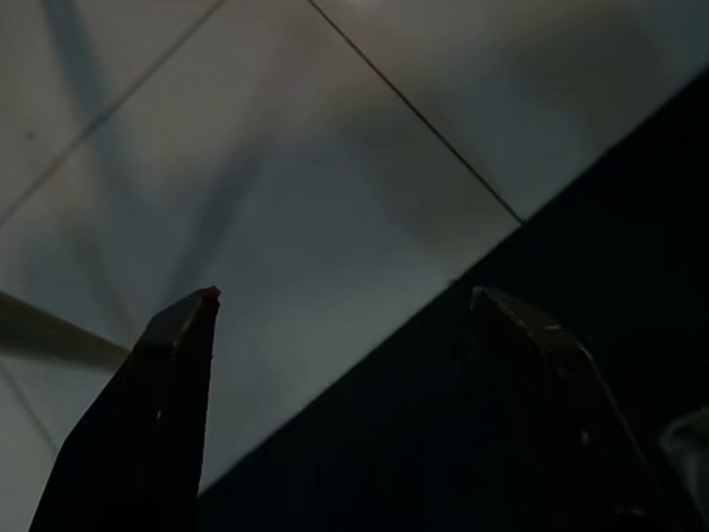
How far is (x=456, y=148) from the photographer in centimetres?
60.1

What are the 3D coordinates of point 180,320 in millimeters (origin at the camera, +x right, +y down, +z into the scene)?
(-26, 8, 93)

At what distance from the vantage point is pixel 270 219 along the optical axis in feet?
2.053

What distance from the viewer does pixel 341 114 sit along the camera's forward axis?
62.3 centimetres

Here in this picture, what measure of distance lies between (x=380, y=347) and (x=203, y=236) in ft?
0.696

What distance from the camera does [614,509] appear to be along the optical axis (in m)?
0.071

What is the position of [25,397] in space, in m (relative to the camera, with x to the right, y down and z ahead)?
(-0.362, 0.145, 0.663)

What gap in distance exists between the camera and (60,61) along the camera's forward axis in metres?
0.684

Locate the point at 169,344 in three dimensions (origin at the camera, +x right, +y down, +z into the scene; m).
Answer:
(-0.026, 0.011, 0.085)

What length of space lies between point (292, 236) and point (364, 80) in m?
0.172

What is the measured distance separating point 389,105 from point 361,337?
0.753 feet

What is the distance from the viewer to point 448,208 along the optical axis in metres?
0.599

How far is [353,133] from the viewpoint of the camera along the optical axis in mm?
619

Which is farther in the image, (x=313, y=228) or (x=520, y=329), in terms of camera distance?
(x=313, y=228)

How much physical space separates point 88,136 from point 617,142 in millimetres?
544

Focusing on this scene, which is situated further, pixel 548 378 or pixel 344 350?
pixel 344 350

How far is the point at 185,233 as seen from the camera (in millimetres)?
640

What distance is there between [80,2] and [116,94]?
0.127 m

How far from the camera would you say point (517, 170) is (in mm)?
589

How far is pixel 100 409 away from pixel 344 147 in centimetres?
56.0

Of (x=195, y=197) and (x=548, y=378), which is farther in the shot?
(x=195, y=197)
